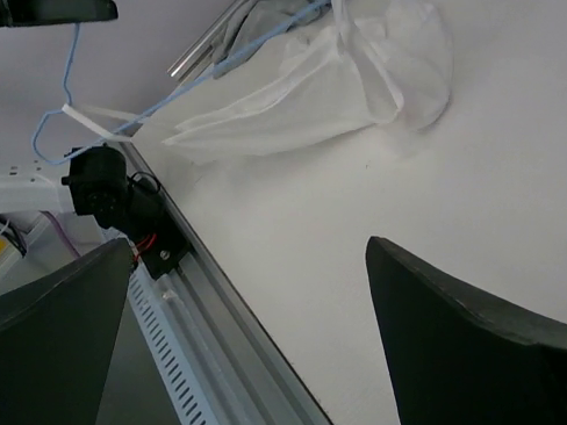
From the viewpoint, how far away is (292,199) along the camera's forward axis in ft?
1.768

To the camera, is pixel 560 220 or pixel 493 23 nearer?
pixel 560 220

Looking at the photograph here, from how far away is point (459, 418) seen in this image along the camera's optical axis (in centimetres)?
8.7

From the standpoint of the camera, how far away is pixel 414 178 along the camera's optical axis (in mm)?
465

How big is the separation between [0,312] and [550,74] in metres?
0.494

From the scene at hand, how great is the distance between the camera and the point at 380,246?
5.43 inches

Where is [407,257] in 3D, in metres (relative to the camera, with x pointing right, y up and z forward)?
(0.033, -0.012, 0.125)

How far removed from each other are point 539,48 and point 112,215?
1.682 feet

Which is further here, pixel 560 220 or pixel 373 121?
pixel 373 121

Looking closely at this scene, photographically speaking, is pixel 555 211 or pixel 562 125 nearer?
pixel 555 211

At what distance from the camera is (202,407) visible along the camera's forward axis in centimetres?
46.6

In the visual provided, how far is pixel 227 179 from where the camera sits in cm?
61.9

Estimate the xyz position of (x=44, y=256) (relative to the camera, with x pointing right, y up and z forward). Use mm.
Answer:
(-429, -78, 786)

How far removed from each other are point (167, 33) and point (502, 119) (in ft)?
1.990

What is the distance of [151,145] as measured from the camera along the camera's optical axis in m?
0.777

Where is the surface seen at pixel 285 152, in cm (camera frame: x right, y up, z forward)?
(0.2, 7.7, 58.3)

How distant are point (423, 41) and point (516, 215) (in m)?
0.260

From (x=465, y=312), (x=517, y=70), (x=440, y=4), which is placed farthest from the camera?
(x=440, y=4)

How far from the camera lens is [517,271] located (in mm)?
375

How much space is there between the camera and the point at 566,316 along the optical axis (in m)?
0.344

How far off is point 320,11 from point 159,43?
31.8 centimetres

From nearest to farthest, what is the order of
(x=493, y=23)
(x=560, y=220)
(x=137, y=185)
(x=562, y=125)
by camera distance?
(x=560, y=220), (x=562, y=125), (x=493, y=23), (x=137, y=185)

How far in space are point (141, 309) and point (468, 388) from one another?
1.831 ft
